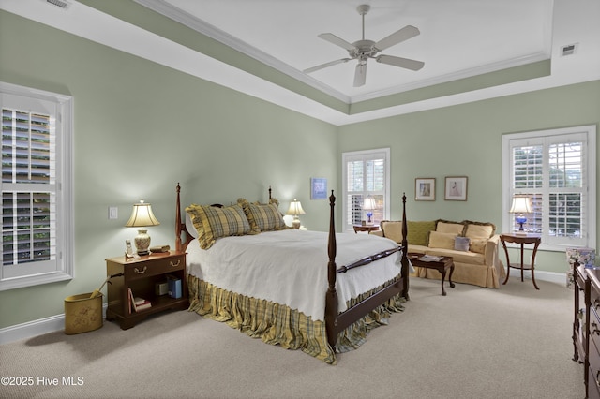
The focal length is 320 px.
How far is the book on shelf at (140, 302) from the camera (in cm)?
344.1
